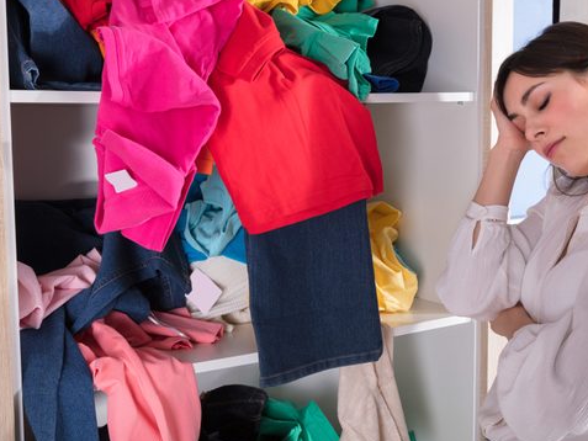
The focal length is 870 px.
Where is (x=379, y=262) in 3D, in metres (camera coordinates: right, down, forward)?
(0.20, 0.10, 2.03)

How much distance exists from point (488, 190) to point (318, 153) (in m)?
0.34

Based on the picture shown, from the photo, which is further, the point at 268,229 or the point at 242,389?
the point at 242,389

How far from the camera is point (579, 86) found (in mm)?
1447

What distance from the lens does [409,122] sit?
2.14m

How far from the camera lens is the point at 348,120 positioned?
1786mm

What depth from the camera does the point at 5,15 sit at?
142 cm

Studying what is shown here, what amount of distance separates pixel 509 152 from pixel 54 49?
2.88 ft

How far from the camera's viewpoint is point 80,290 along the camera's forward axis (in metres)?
1.72

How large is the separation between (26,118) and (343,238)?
75 cm

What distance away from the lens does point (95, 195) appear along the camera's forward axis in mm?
2014

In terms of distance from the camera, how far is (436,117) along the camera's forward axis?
6.77ft

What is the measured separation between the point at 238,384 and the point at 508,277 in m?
0.77

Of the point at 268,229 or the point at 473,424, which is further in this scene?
the point at 473,424

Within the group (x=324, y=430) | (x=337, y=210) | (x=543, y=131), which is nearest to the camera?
(x=543, y=131)

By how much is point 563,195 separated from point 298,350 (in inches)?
24.3

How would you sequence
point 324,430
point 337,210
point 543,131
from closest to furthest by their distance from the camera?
point 543,131
point 337,210
point 324,430

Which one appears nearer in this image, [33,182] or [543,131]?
[543,131]

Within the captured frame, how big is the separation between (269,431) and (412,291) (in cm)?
48

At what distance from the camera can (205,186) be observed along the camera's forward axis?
6.26 feet

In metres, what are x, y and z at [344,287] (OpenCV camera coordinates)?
(0.11, 0.14, 1.83)

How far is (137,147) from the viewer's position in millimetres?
1510

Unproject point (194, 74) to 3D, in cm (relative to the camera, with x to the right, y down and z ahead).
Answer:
(-18, -26, 157)
